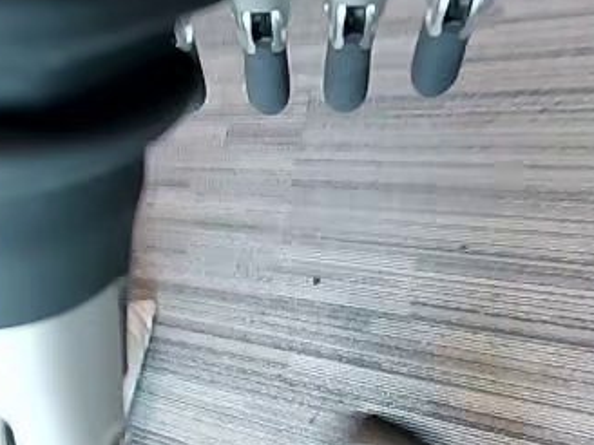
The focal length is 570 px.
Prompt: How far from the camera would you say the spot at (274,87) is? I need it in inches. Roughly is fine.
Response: The camera is 7 in from the spot at (274,87).

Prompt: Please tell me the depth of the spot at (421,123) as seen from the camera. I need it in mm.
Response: Depth: 743 mm.

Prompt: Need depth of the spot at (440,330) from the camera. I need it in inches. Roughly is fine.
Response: Roughly 26 in from the viewpoint.

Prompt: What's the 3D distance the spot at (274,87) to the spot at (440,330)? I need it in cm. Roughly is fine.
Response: ~55 cm

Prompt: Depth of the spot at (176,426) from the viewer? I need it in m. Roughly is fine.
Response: The depth is 0.75 m.

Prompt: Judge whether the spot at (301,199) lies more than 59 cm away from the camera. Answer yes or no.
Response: yes

